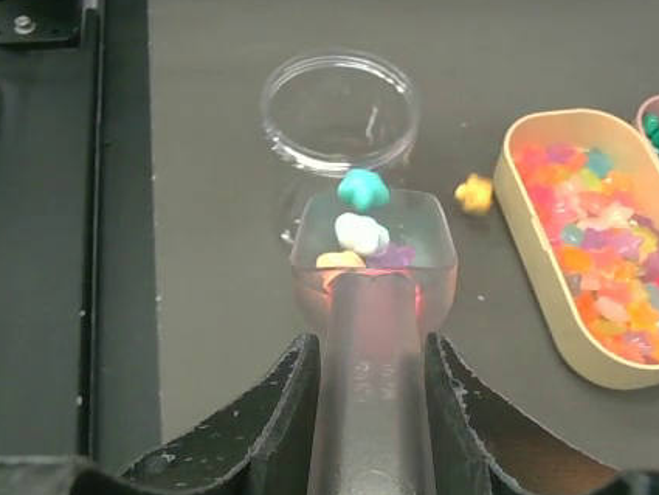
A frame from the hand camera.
Which is closer to where the photo was taken from, pixel x=648, y=382 or pixel x=619, y=47? Answer: pixel x=648, y=382
How far does pixel x=345, y=45 lie from the point of view of this shot? Give it in millimetres. Answer: about 499mm
Let me know the depth of pixel x=107, y=492. Give it in millimetres. Answer: about 39mm
does pixel x=143, y=20 sit further than 1000mm away from the lens Answer: no
Compute the depth of pixel x=207, y=171 in camera coordinates. Give it in millimetres. Answer: about 424mm
Report the depth value at pixel x=14, y=84. Give it in millimetres. Answer: about 454mm
